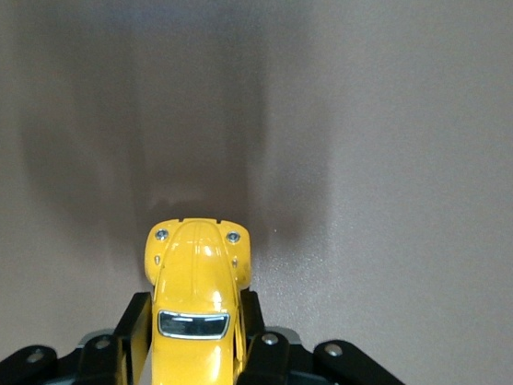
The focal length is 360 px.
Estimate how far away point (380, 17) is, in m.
0.14
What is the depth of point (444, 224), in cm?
16.0
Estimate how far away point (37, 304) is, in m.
0.18
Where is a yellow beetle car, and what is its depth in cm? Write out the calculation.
Location: (196, 257)
Edges: (152, 308), (241, 308)
Size in the image = 241 - 152 = 89 px
Physical size: about 3.6 cm
Depth = focal length * physical size / size in the image = 360 * 3.6 / 89 = 14.6 cm
